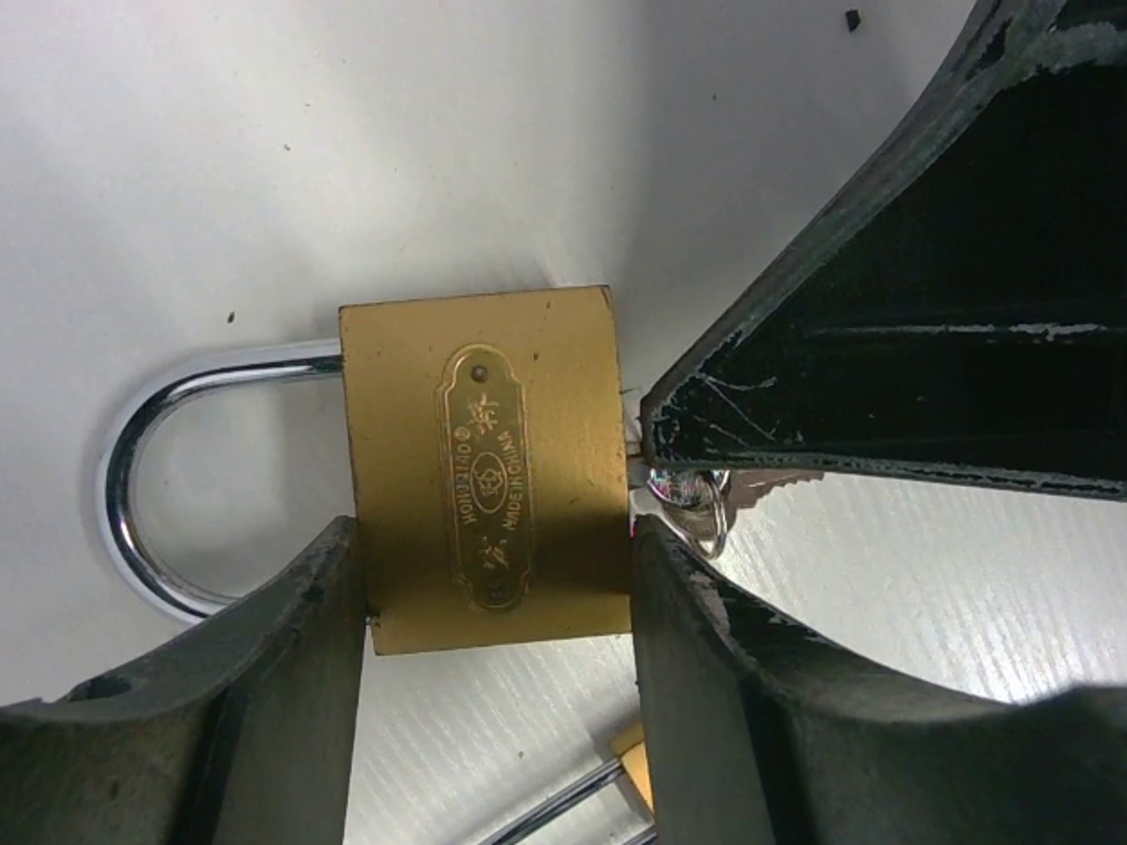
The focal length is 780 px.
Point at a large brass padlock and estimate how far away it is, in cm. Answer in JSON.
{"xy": [476, 373], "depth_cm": 14.1}
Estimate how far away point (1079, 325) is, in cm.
10.9
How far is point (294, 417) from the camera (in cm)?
15.5
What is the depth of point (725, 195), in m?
0.169
